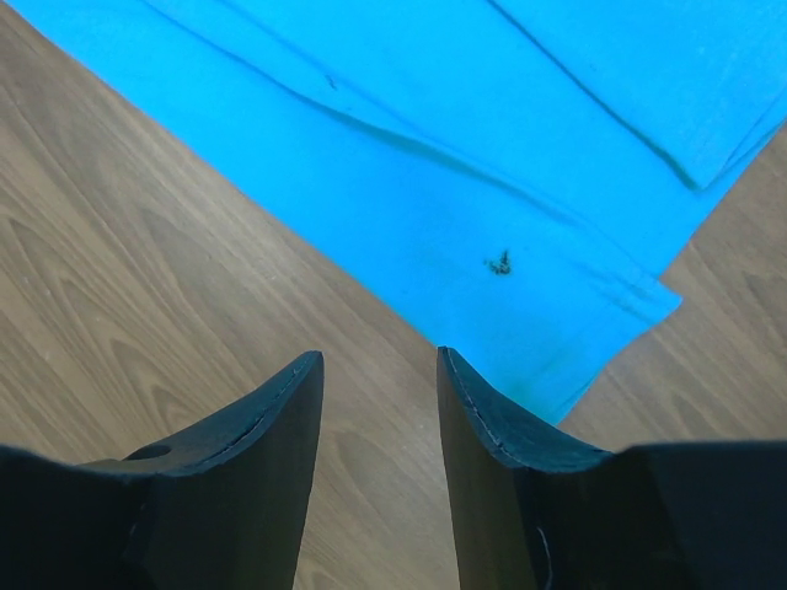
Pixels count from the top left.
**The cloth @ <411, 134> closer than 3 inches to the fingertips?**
no

